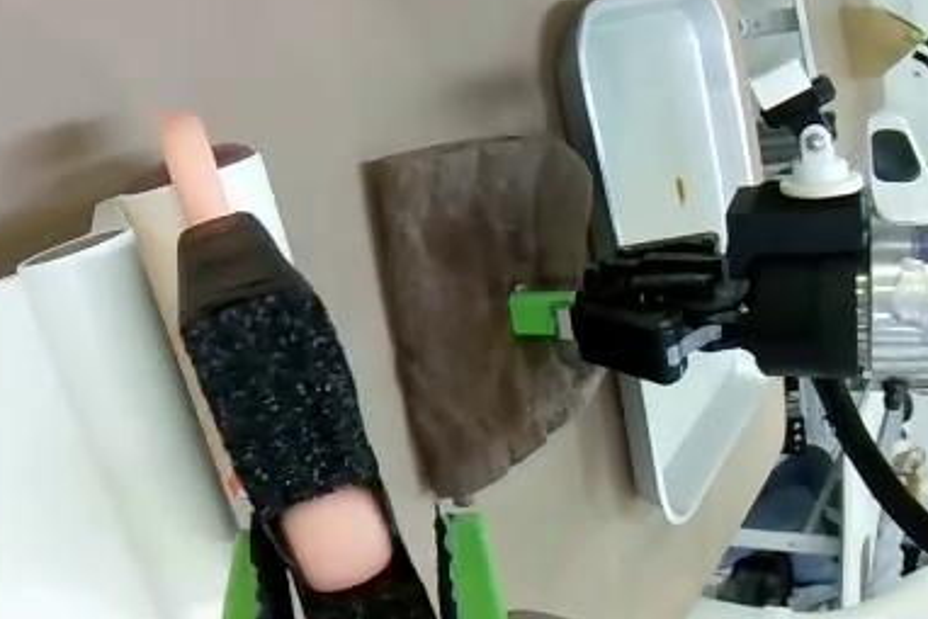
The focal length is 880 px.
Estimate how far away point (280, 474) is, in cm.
12.1
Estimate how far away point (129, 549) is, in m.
0.197
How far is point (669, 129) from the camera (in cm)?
63.7
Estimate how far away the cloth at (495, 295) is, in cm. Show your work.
True span ≈ 16.0 cm
Endpoints: (473, 143), (520, 460)
Apparent span = √((520 − 473)² + (460 − 143)²) = 320 px
Depth = focal length × true span ÷ apparent span = 880 × 16.0 ÷ 320 = 44.0 cm
